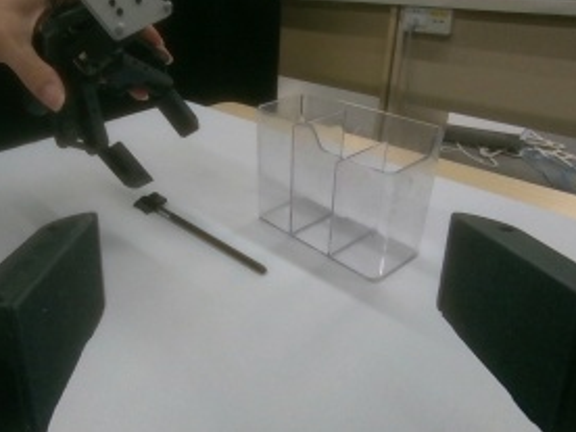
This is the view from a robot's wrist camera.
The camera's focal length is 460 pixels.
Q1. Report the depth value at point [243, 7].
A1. In camera coordinates, point [243, 7] has a depth of 120.4 centimeters.

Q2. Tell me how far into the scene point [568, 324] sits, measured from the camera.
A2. The estimated depth of point [568, 324] from the camera is 7.7 centimeters.

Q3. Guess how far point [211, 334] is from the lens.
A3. From the lens, point [211, 334] is about 28.2 centimeters away.

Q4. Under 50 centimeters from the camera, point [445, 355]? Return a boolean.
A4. true

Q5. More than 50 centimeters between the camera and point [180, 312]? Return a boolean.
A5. false

